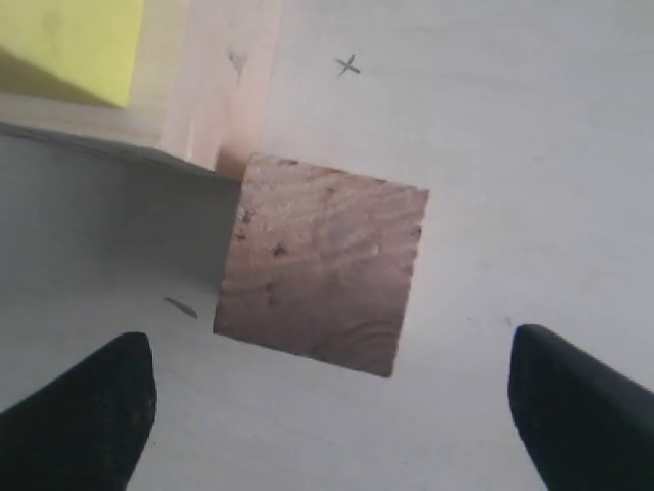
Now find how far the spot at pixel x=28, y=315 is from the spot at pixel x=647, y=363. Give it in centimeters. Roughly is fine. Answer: 22 cm.
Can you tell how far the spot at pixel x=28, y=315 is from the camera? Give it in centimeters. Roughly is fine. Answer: 19 cm.
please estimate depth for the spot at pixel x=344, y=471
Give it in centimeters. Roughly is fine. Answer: 18 cm.
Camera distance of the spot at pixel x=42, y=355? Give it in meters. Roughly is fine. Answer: 0.19 m.
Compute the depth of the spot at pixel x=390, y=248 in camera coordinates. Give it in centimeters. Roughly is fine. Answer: 13 cm.
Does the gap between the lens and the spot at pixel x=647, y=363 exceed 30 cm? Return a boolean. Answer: False
